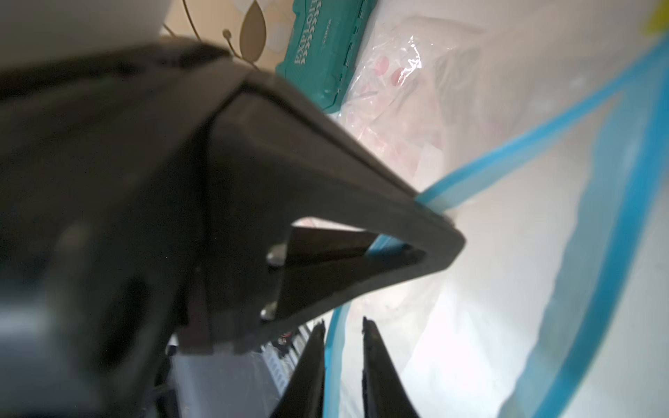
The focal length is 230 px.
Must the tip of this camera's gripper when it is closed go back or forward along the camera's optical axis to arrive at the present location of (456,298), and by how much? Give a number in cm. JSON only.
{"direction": "forward", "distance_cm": 16.7}

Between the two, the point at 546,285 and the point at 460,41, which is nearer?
the point at 546,285

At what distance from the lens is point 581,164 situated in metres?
0.21

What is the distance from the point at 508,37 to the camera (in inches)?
10.21

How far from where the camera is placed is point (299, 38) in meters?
0.43

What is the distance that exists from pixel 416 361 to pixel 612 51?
345 mm

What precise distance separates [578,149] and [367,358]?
0.27 metres

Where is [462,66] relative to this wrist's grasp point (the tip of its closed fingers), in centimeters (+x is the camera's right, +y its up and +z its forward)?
(14.9, 20.9, 19.2)

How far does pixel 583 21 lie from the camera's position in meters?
0.22

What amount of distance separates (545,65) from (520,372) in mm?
282

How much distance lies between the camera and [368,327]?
0.298ft

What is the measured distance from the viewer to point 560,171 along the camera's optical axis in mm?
218

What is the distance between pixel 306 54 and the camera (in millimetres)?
412

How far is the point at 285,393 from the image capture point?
68 millimetres

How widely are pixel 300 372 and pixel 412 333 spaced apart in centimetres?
26.1

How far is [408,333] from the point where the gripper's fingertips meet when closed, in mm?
237

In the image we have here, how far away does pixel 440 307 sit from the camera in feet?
0.89

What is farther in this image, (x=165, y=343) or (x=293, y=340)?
(x=293, y=340)

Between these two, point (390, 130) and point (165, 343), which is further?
point (390, 130)

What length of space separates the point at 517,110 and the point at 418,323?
24.8cm

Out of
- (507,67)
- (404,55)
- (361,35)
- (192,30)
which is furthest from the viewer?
(192,30)

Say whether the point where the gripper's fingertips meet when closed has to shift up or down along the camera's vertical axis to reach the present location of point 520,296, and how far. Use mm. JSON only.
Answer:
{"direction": "down", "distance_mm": 33}

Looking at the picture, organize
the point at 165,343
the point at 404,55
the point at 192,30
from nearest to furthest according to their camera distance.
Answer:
the point at 165,343 < the point at 404,55 < the point at 192,30

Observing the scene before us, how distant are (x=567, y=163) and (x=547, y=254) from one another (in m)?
0.08

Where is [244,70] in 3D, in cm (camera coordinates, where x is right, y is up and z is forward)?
(-2.7, 3.5, 6.6)

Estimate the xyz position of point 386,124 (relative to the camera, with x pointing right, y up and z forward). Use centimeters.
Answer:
(6.9, 11.0, 34.6)

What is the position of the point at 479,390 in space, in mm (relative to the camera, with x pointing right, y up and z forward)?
(143, -178, 240)
